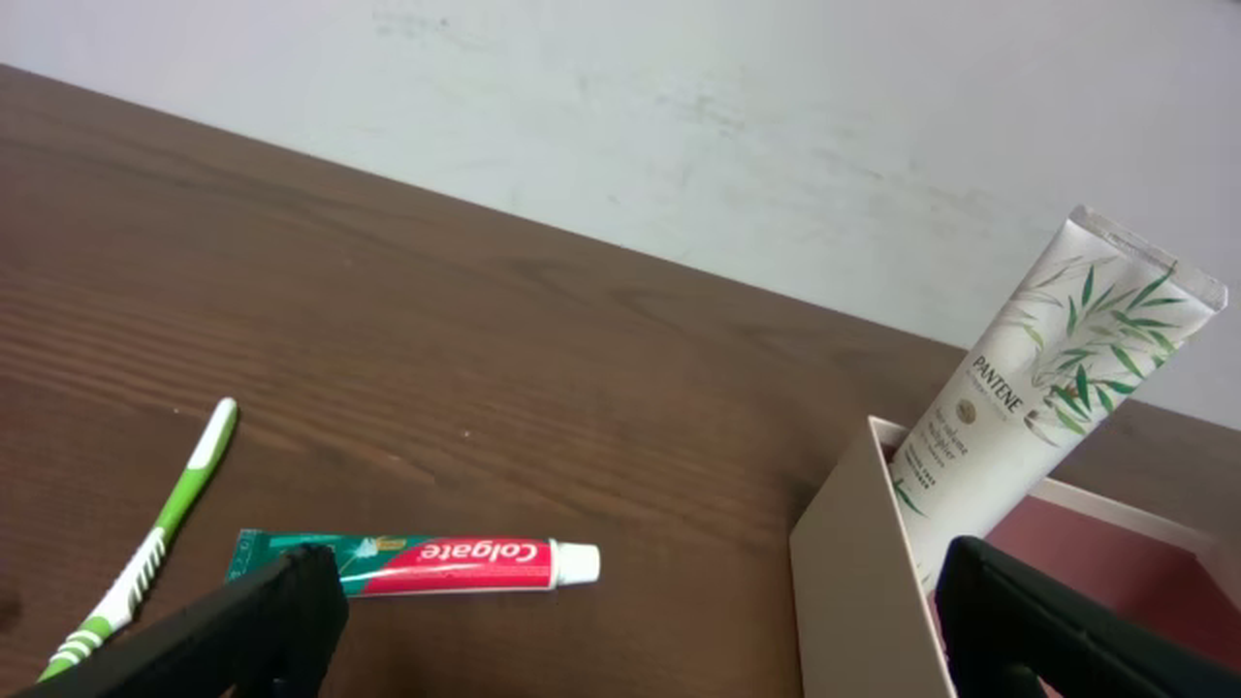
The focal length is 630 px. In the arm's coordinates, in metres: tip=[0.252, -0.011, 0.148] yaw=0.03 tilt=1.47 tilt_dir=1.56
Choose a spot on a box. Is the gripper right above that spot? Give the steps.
Box: pixel (1152, 569)
Spot straight below the gripper: below the image
Error right in the image: about 0.329 m
Error up in the image: about 0.155 m
Image right, in the arm's axes = (cos(yaw), sin(yaw)) = (cos(0.03), sin(0.03)) = (1.000, 0.030)
Image up, in the arm's axes = (-sin(yaw), cos(yaw)) = (-0.030, 1.000)
Move = error right * image right + error up * image up = 0.329 * (1.000, 0.030) + 0.155 * (-0.030, 1.000) = (0.324, 0.165) m
New position = tip + move = (0.252, -0.011) + (0.324, 0.165) = (0.576, 0.154) m
Length of the move = sqrt(0.324^2 + 0.165^2) = 0.364 m
Lined up (within 0.02 m)? 0.364 >= 0.02, so no
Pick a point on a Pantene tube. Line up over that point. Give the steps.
Pantene tube: pixel (1110, 303)
Spot straight below the gripper: below the image
Error right in the image: about 0.165 m
Error up in the image: about 0.126 m
Image right, in the arm's axes = (cos(yaw), sin(yaw)) = (cos(0.03), sin(0.03)) = (1.000, 0.030)
Image up, in the arm's axes = (-sin(yaw), cos(yaw)) = (-0.030, 1.000)
Move = error right * image right + error up * image up = 0.165 * (1.000, 0.030) + 0.126 * (-0.030, 1.000) = (0.161, 0.131) m
New position = tip + move = (0.252, -0.011) + (0.161, 0.131) = (0.413, 0.120) m
Length of the move = sqrt(0.161^2 + 0.131^2) = 0.208 m
Already lined up (within 0.02 m)? 0.208 >= 0.02, so no
